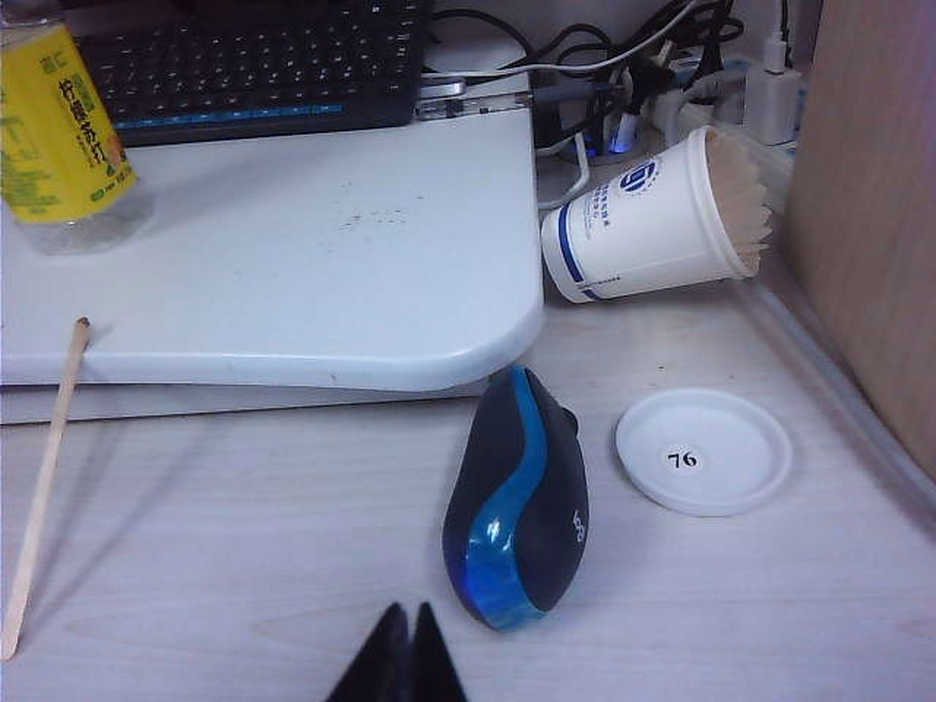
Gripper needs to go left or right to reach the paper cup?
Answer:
Right.
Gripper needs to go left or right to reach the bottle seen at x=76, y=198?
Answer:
Left.
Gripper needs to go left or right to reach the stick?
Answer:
Left.
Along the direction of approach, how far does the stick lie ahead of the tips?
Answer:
19.4 cm.
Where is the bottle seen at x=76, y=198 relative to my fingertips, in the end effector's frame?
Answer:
20.4 cm left, 3.3 cm down, 27.0 cm forward.
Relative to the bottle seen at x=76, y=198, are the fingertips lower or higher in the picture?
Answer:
Lower.
